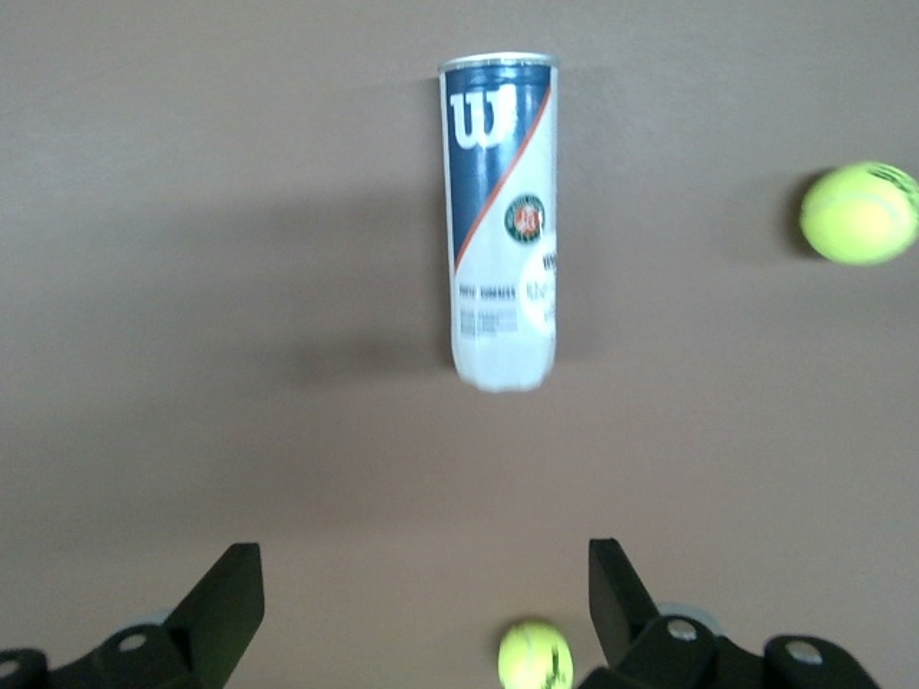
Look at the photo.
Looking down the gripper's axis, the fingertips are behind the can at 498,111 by 178 mm.
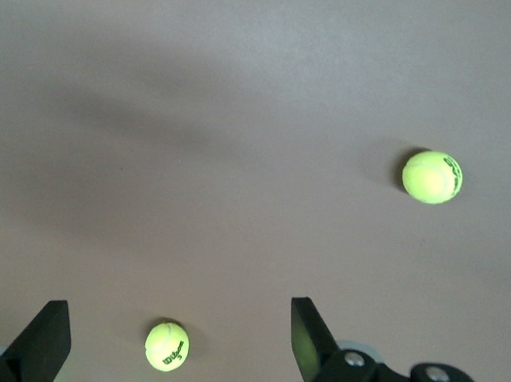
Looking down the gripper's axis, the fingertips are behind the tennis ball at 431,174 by 289 mm.
